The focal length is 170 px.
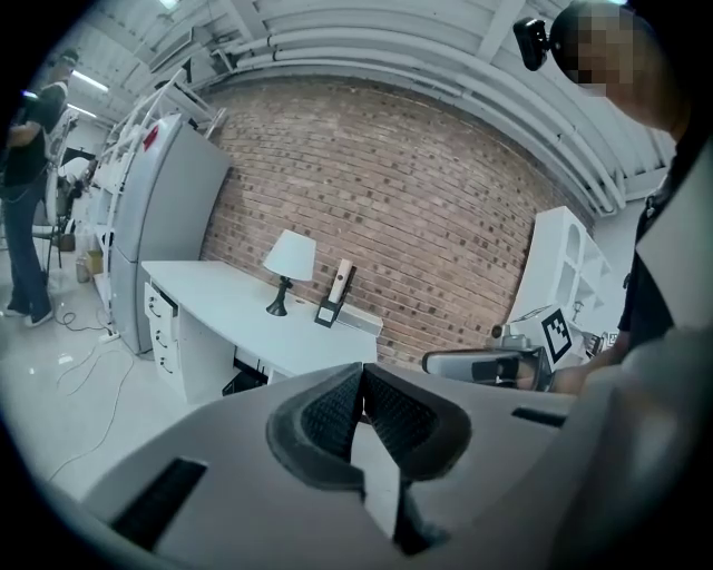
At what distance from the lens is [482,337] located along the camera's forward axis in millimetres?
978

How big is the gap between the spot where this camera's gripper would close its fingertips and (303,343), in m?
0.542

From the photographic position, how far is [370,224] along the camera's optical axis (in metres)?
0.961

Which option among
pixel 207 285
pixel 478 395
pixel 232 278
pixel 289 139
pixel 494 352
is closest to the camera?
pixel 478 395

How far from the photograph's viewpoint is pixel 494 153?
0.849 m

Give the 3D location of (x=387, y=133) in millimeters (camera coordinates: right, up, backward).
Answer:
(183, 980, -893)

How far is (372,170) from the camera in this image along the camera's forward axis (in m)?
0.927

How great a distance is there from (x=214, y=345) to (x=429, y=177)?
5.324 ft

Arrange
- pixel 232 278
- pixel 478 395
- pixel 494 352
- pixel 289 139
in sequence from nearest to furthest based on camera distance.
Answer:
pixel 478 395
pixel 494 352
pixel 232 278
pixel 289 139

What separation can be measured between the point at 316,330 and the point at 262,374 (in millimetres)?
744

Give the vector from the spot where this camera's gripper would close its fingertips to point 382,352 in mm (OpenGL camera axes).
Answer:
(142, -408, -919)

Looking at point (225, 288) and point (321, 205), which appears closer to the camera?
point (225, 288)

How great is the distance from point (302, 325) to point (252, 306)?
0.243 m

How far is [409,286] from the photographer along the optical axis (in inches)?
38.59

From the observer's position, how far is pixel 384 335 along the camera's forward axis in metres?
1.018

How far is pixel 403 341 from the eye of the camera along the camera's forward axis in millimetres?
1013

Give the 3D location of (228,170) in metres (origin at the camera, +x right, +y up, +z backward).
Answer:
(-1.021, 0.864, -0.981)

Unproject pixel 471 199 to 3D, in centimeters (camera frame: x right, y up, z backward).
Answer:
(72.1, 52.2, -90.2)

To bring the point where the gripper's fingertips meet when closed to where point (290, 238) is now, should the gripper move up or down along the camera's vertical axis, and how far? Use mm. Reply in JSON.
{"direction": "up", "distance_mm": 220}

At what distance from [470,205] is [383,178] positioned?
578mm

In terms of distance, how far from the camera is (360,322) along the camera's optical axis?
87.0 centimetres

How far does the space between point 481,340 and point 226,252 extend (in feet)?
6.304

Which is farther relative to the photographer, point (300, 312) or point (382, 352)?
point (382, 352)

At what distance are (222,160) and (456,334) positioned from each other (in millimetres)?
1993

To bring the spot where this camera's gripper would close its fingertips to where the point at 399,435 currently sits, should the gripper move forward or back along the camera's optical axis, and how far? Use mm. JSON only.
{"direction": "back", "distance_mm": 43}

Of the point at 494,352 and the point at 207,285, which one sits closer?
the point at 494,352

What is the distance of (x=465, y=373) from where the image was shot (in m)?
0.154
